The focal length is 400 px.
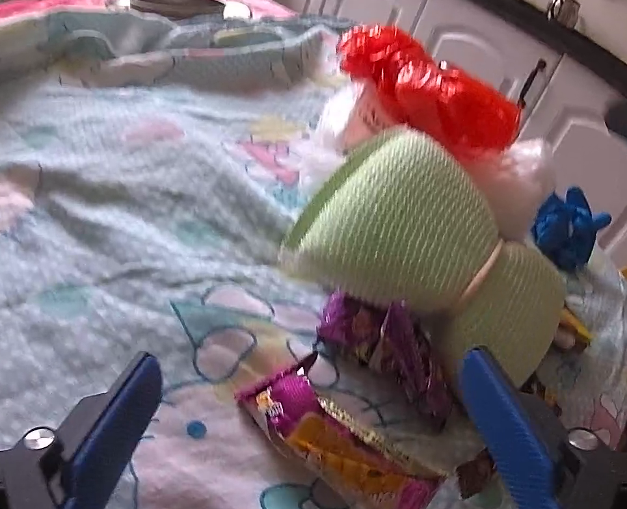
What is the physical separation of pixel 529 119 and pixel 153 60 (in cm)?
80.3

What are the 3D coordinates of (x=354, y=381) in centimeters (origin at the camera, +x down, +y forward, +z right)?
(5.3, 16.0, 1.7)

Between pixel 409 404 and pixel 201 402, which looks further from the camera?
pixel 409 404

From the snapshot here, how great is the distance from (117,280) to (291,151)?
0.156 meters

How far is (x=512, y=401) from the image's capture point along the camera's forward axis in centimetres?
8.2

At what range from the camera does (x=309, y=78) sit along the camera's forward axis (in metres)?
0.373

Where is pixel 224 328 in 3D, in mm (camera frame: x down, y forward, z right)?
(29, 153, -35)

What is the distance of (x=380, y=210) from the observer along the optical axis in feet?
0.514

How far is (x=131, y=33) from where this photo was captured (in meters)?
0.288

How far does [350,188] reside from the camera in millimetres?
165

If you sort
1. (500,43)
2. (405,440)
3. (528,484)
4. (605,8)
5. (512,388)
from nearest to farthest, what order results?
(528,484) → (512,388) → (405,440) → (500,43) → (605,8)

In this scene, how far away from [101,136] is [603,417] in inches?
13.83

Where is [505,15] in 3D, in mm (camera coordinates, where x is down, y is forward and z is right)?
(-541, 717, 440)

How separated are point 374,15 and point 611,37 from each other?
81.8cm

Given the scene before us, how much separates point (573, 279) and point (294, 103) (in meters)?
0.277

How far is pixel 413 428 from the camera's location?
154mm

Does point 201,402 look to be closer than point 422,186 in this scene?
Yes

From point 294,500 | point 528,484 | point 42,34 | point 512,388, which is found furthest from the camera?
point 42,34

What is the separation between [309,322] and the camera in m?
0.179

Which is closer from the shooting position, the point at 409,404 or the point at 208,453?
the point at 208,453

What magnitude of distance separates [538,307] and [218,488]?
15.3 cm

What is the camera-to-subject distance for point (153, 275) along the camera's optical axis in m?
0.161

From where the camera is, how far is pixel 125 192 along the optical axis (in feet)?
0.615
